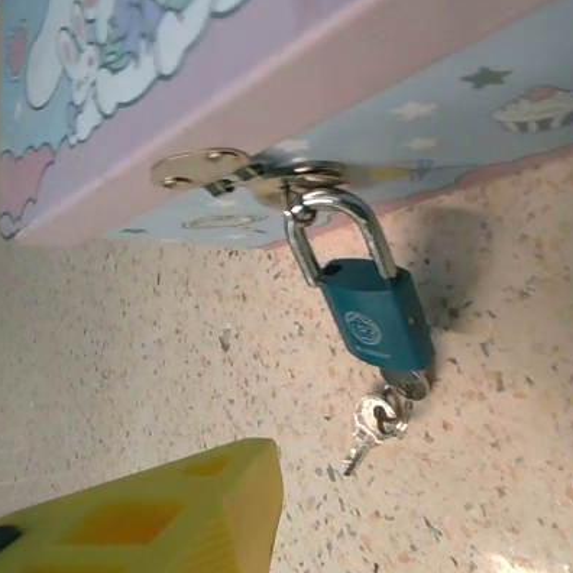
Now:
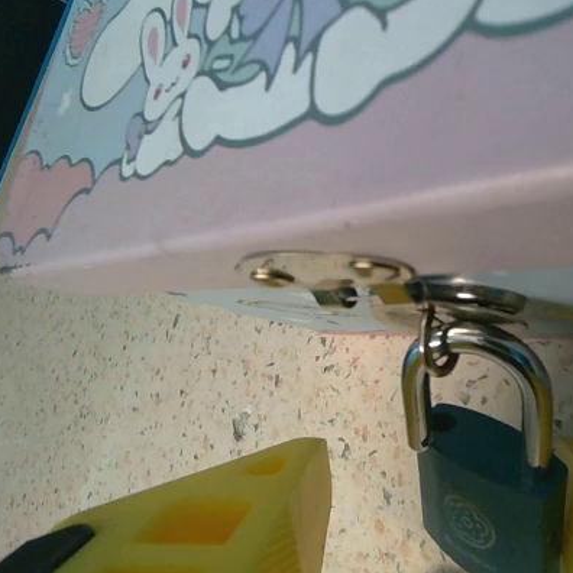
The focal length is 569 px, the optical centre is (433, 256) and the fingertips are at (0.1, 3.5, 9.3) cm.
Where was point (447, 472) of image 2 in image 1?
[339, 297]
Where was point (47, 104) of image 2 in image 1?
[5, 115]
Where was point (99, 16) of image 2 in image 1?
[24, 39]
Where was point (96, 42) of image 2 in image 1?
[28, 59]
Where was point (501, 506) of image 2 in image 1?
[374, 308]
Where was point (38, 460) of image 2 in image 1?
[79, 424]
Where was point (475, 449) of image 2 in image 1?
[353, 279]
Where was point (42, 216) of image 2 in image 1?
[26, 191]
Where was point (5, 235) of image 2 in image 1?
[3, 214]
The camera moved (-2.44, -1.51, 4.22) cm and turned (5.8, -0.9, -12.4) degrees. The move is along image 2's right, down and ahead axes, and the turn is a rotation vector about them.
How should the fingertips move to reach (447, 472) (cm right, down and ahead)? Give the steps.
Match in image 1: (339, 297)
Lens distortion: small
Corrected for the turn = (339, 297) rotated by (-5.8, 0.9, 12.4) degrees = (334, 334)
Disparity in y = 334 - 472 = -138 px
Pixels from centre = 334 - 256 = 78 px
Depth = (focal length × move down - pixels from centre × move ahead) / disparity = (569 × (-1.51) - 78 × 4.22) / (-138) = (-859.19 - 329.16) / (-138) = -1188.35 / (-138) = 8.6 cm
Right of the camera = (x - centre x) × depth / focal length = (447 - 433) × 8.6 / 569 = 0.2 cm
Down from the camera = (y - centre y) × depth / focal length = (472 - 256) × 8.6 / 569 = 3.3 cm
From the fingertips = (right, down, depth) - fingertips = (0.2, 3.3, 8.6) - (0.1, 3.5, 9.3) = (0.1, -0.2, -0.7) cm
Would closing now pinch that exact spot? yes
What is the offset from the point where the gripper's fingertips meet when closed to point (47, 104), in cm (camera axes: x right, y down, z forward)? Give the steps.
Match in image 1: (5, 115)
Lens distortion: small
Corrected for the turn = (5, 115) rotated by (-5.8, 0.9, 12.4) degrees = (63, 92)
Disparity in x = 63 - 47 = 16 px
Pixels from centre = 63 - 433 = -370 px
Depth = (focal length × move right - pixels from centre × move ahead) / disparity = (569 × (-2.44) - (-370) × 4.22) / 16 = (-1388.36 - (-1561.4)) / 16 = 173.04 / 16 = 10.8 cm
Right of the camera = (x - centre x) × depth / focal length = (47 - 433) × 10.8 / 569 = -7.3 cm
Down from the camera = (y - centre y) × depth / focal length = (104 - 256) × 10.8 / 569 = -2.9 cm
From the fingertips = (right, down, depth) - fingertips = (-7.3, -2.9, 10.8) - (0.1, 3.5, 9.3) = (-7.4, -6.4, 1.5) cm
Would closing now pinch that exact spot? no
